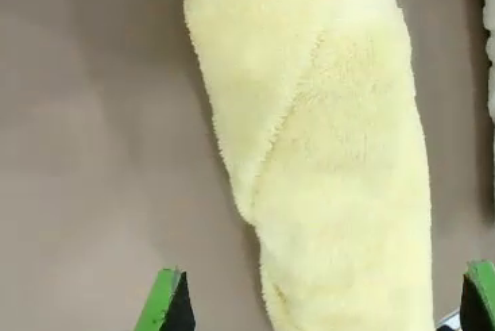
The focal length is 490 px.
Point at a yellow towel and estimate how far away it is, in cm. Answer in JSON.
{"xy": [300, 38], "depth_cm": 15.7}
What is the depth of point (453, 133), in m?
0.294
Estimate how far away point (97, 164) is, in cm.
19.4
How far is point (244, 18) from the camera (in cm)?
15.8
